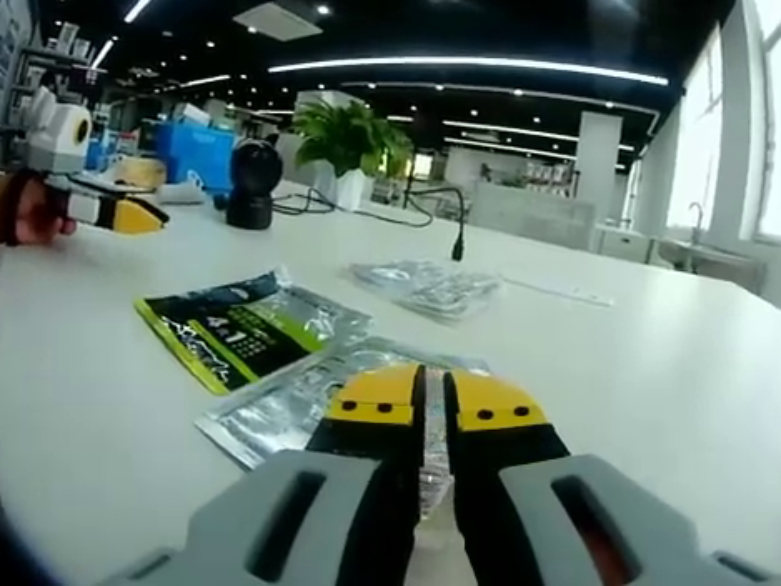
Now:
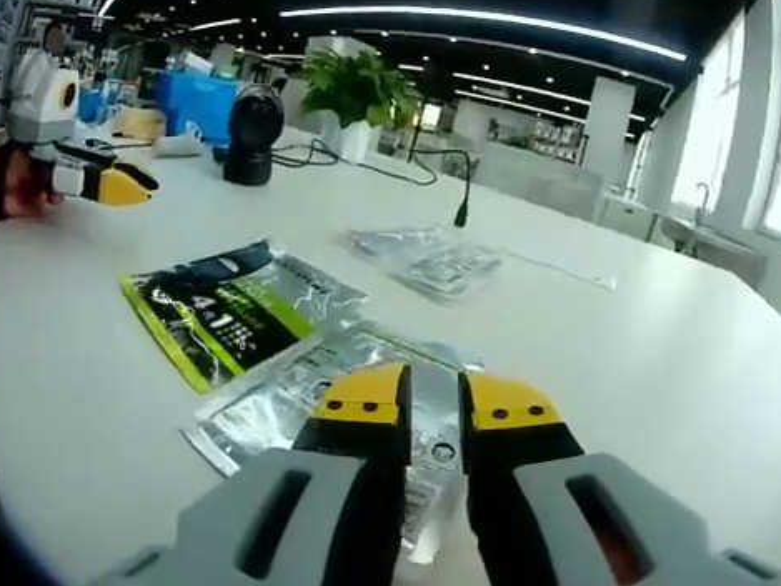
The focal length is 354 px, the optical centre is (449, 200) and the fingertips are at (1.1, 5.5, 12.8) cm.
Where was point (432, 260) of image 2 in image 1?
[432, 287]
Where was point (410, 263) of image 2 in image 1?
[411, 291]
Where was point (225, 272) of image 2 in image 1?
[236, 298]
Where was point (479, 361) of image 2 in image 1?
[484, 366]
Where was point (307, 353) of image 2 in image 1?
[319, 363]
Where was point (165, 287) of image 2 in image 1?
[180, 309]
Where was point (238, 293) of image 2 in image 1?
[250, 315]
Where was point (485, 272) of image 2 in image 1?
[483, 295]
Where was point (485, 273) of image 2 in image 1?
[484, 296]
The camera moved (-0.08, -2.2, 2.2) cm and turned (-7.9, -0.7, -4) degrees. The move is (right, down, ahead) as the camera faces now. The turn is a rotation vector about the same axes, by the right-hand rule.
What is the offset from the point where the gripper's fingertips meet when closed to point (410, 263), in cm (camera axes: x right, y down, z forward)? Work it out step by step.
Match in image 1: (411, 291)
Lens distortion: small
With the camera's turn undone = (411, 291) rotated by (7.9, 0.7, 4) degrees = (412, 238)
Disparity in y = 238 - 263 = -25 px
Pixels from centre = 238 - 200 = 38 px
Depth = (focal length · move down - pixels from centre · move ahead) / disparity = (354 · (-2.2) - 38 · 2.2) / (-25) = (-778.8 - 83.6) / (-25) = -862.4 / (-25) = 34.5 cm
Right of the camera = (x - centre x) · depth / focal length = (410 - 449) · 34.5 / 354 = -3.8 cm
Down from the camera = (y - centre y) · depth / focal length = (263 - 200) · 34.5 / 354 = 6.1 cm
From the fingertips = (right, down, depth) - fingertips = (-3.8, 6.1, 34.5) - (1.1, 5.5, 12.8) = (-4.9, 0.6, 21.7) cm
Is that point where the fingertips would close? no
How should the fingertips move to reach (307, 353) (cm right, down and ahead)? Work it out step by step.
Match in image 1: (319, 363)
Lens distortion: noticeable, but triangulation still works here
With the camera's turn undone = (319, 363) rotated by (7.9, 0.7, 4) degrees = (321, 298)
Disparity in y = 298 - 353 = -55 px
Pixels from centre = 298 - 200 = 98 px
Depth = (focal length · move down - pixels from centre · move ahead) / disparity = (354 · (-2.2) - 98 · 2.2) / (-55) = (-778.8 - 215.6) / (-55) = -994.4 / (-55) = 18.1 cm
Right of the camera ≈ -8.3 cm
Down from the camera ≈ 9.0 cm
From the fingertips = (right, down, depth) - fingertips = (-8.3, 9.0, 18.1) - (1.1, 5.5, 12.8) = (-9.4, 3.5, 5.3) cm
Is that point where the fingertips would close? no
